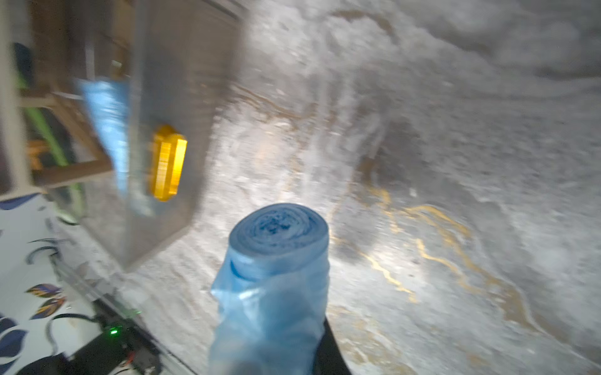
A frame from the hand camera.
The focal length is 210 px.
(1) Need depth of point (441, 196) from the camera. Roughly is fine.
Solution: around 11 centimetres
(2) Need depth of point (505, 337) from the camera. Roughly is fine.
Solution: around 12 centimetres
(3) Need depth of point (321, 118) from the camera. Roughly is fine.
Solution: around 13 centimetres
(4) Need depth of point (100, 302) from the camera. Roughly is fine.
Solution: around 40 centimetres
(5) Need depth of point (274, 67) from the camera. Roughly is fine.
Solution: around 14 centimetres
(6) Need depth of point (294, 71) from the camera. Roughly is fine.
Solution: around 13 centimetres
